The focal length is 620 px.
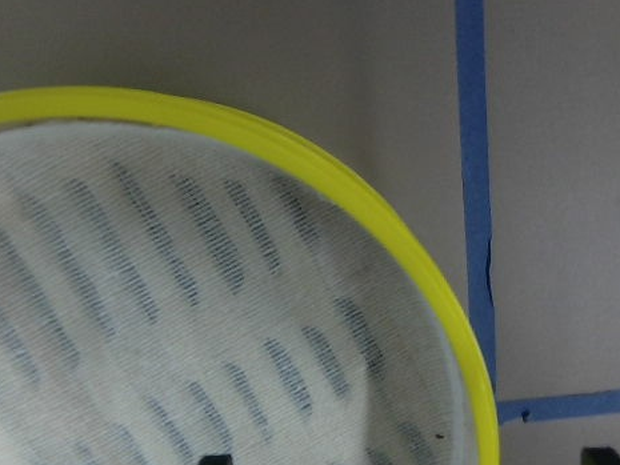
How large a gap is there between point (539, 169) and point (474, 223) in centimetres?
3.0

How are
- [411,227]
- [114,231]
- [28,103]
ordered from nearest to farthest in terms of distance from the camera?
[28,103] → [114,231] → [411,227]

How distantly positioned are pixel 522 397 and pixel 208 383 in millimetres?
119

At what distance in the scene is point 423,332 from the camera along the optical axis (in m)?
0.201

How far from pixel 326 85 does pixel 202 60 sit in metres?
0.042

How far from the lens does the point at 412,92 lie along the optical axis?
0.693ft

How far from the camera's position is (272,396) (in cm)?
20.8

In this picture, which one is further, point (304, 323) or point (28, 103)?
point (304, 323)

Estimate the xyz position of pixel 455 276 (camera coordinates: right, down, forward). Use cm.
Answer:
(5.3, 1.6, 22.3)

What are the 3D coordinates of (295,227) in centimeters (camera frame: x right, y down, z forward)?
(-0.5, -0.2, 19.8)

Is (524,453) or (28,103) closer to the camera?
(28,103)

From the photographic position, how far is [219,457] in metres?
0.144

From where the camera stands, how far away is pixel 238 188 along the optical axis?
0.638 feet

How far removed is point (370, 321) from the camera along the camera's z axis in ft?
0.668

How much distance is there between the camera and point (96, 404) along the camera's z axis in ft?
0.687

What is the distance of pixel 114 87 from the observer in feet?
0.689

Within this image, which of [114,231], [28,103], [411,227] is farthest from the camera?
[411,227]

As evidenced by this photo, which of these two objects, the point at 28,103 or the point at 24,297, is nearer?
the point at 28,103

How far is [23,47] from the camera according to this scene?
0.207 metres

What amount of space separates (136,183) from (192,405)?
0.249ft

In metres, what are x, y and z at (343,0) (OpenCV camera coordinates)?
(0.011, -0.077, 0.206)

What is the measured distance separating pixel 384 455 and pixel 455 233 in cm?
8.2

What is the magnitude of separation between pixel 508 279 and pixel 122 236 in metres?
0.135
